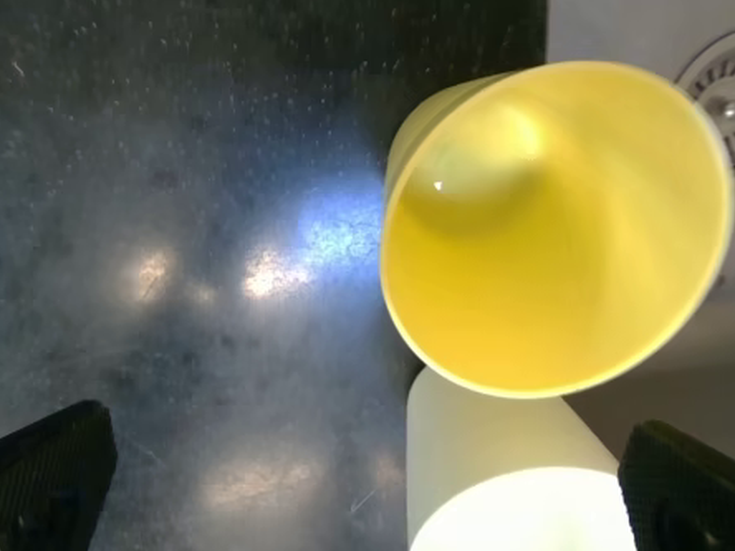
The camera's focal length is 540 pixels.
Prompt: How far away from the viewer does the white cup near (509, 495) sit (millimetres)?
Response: Around 145 millimetres.

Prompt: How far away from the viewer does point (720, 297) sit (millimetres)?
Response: Around 223 millimetres.

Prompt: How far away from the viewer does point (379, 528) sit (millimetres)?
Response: Around 250 millimetres.

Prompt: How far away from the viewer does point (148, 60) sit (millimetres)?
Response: Around 162 millimetres.

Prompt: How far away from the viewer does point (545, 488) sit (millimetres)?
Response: Around 146 millimetres.

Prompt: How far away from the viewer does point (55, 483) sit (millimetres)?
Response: Around 85 millimetres.

